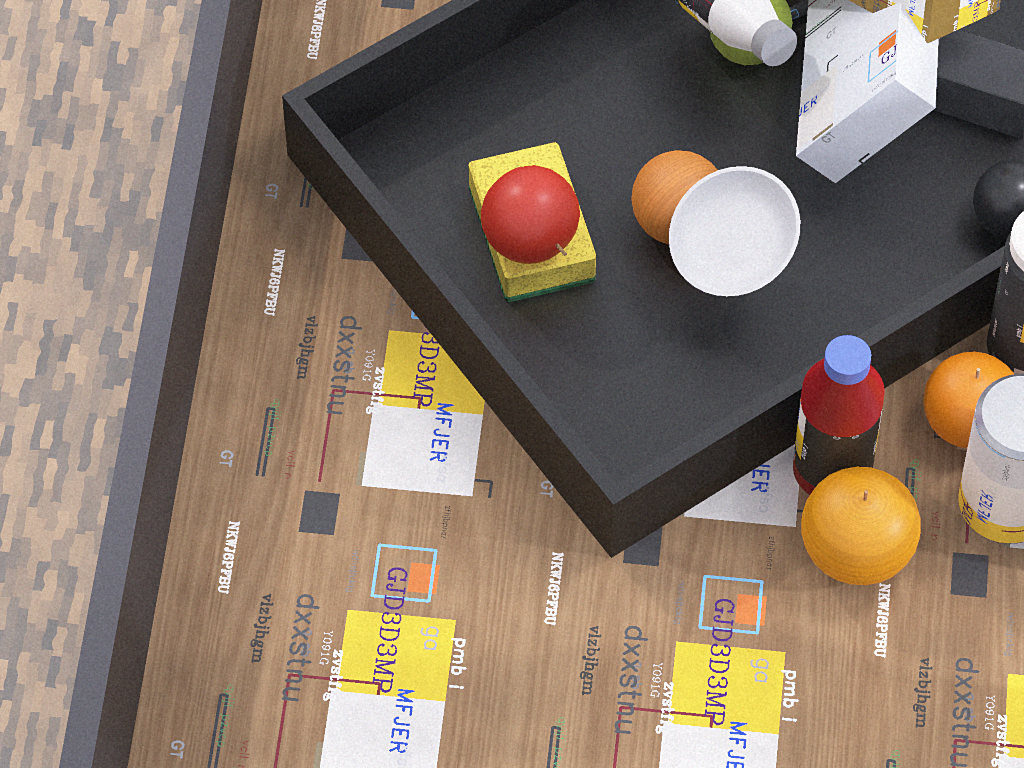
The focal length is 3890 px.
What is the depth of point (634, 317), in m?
2.722
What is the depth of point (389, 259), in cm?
271.3
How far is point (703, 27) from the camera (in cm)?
285.0
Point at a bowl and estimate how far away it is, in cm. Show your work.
Pixel: (734, 231)
Edges: (669, 231), (799, 231)
Apparent size = 799 − 669 = 130 px
Physical size ≈ 9.2 cm
Depth = focal length × physical size / apparent size = 3890 × 9.2 / 130 = 275.3 cm
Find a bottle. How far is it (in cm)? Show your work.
Pixel: (838, 413)
Edges: (799, 411), (879, 421)
Apparent size = √((879 − 799)² + (421 − 411)²) = 81 px
Physical size ≈ 5.3 cm
Depth = focal length × physical size / apparent size = 3890 × 5.3 / 81 = 254.5 cm
